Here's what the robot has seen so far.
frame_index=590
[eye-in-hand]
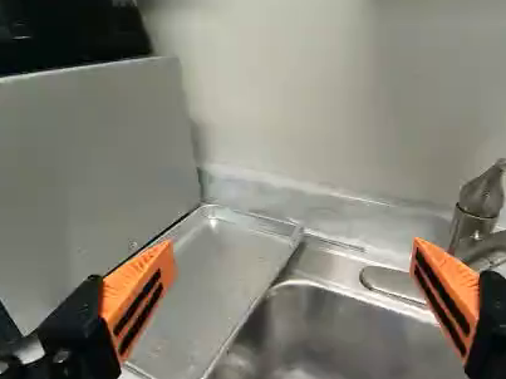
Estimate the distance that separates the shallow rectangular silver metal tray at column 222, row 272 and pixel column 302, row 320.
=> Approximately 6.0 in
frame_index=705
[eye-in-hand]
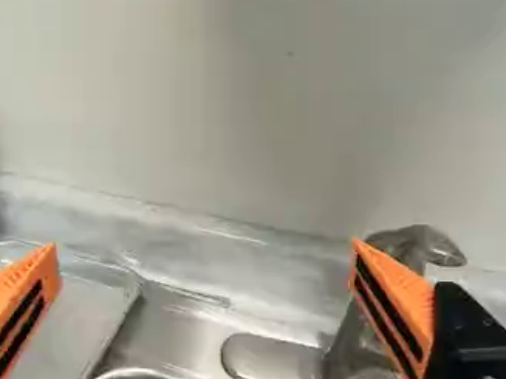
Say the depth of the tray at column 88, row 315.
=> Approximately 16.9 in
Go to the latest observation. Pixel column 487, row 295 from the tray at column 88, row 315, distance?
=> Approximately 17.2 in
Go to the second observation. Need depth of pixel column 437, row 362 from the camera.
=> Approximately 4.9 in
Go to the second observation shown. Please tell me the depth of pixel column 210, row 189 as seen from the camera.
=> Approximately 17.2 in
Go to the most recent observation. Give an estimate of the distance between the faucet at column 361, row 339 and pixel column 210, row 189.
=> Approximately 8.5 in
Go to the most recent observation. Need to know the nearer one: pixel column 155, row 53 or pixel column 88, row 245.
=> Pixel column 155, row 53
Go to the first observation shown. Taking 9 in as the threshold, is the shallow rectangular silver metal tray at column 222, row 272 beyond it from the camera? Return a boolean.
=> True
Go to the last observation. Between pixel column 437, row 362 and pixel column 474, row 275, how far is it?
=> Approximately 13.4 in
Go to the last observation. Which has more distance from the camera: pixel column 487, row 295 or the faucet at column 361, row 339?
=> Pixel column 487, row 295
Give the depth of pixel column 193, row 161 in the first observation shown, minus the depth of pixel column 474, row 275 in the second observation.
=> 7.1 in
